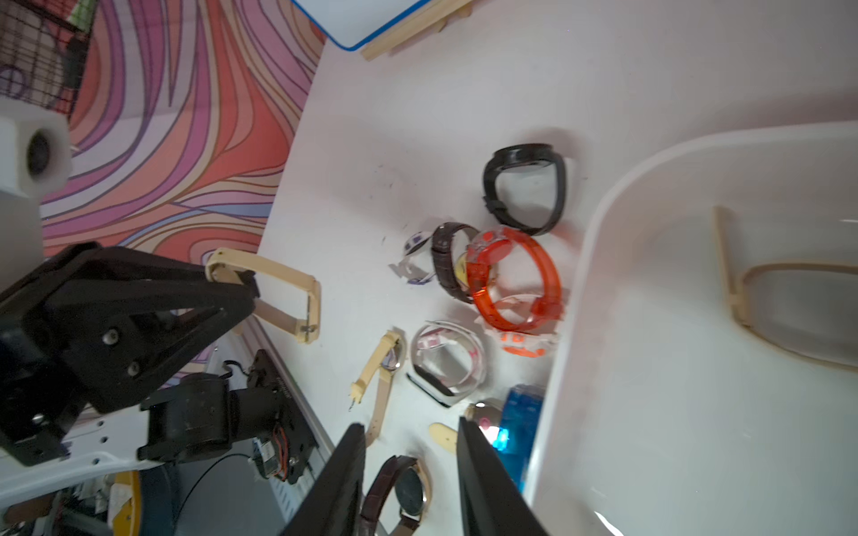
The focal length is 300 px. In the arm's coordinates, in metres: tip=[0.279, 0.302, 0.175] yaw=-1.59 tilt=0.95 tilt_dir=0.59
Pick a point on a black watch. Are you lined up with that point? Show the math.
Black watch: pixel (532, 153)
Spot straight below the gripper: (417, 438)
Gap right in the image ~ 0.011 m
Gap up in the image ~ 0.158 m
Image right, in the arm's axes = (cos(yaw), sin(yaw)) = (cos(-1.59), sin(-1.59)) = (-0.019, -1.000)
Image up, in the arm's axes = (-sin(yaw), cos(yaw)) = (1.000, -0.019)
Move = gap right * image right + gap up * image up = 0.011 * (-0.019, -1.000) + 0.158 * (1.000, -0.019) = (0.158, -0.014) m
New position = tip + move = (0.279, 0.302) + (0.158, -0.014) = (0.437, 0.288) m
Distance to move = sqrt(0.158**2 + (-0.014)**2) = 0.159 m
Lined up (within 0.02 m)? 0.159 >= 0.02, so no
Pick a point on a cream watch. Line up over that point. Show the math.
Cream watch: pixel (385, 360)
Spot straight below the gripper: (417, 438)
Gap right in the image ~ -0.175 m
Gap up in the image ~ 0.019 m
Image right, in the arm's axes = (cos(yaw), sin(yaw)) = (cos(-1.59), sin(-1.59)) = (-0.019, -1.000)
Image up, in the arm's axes = (-sin(yaw), cos(yaw)) = (1.000, -0.019)
Move = gap right * image right + gap up * image up = -0.175 * (-0.019, -1.000) + 0.019 * (1.000, -0.019) = (0.022, 0.175) m
New position = tip + move = (0.279, 0.302) + (0.022, 0.175) = (0.301, 0.477) m
Distance to move = sqrt(0.022**2 + 0.175**2) = 0.176 m
Already lined up (within 0.02 m)? 0.176 >= 0.02, so no
